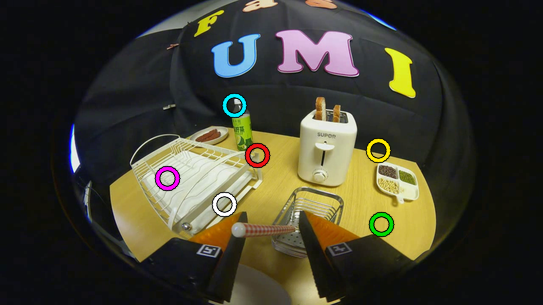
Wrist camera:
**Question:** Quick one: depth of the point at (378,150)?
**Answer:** 53.4 centimeters

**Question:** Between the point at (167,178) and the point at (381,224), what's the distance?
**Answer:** 58.4 centimeters

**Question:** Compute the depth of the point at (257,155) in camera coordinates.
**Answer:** 30.6 centimeters

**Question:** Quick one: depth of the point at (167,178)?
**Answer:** 33.7 centimeters

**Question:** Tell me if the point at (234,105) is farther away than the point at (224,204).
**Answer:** Yep

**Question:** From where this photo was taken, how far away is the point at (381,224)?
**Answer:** 18.8 centimeters

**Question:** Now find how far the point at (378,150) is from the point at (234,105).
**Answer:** 79.4 centimeters

